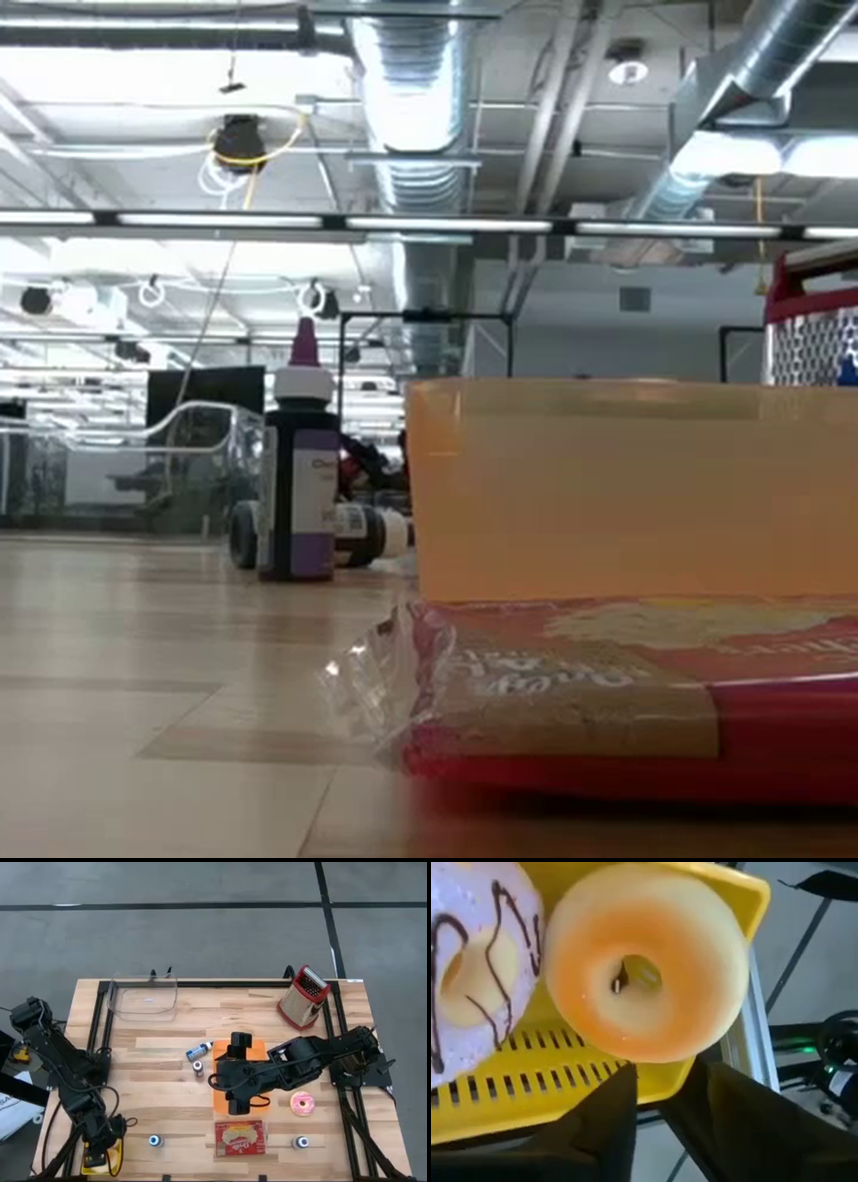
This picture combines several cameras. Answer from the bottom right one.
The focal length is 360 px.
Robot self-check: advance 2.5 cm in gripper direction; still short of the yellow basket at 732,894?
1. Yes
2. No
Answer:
1.
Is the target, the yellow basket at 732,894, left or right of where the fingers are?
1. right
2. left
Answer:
1.
